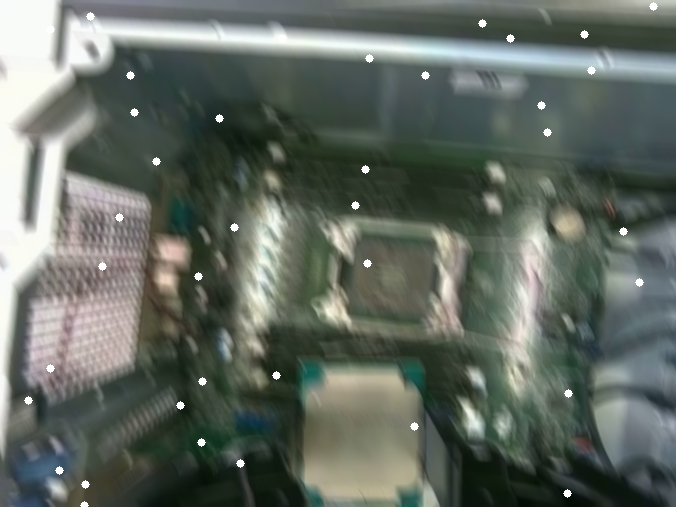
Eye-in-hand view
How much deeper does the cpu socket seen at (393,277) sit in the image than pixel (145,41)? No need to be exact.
14 cm
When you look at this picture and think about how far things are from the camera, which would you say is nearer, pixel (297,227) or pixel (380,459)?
pixel (380,459)
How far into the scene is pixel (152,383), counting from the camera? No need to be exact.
28 cm
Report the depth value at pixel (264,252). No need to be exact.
30 cm
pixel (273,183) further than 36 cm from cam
no
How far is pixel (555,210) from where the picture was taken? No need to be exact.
29 cm
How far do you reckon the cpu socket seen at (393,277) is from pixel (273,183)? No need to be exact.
11 cm
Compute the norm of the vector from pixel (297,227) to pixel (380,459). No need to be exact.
18 cm
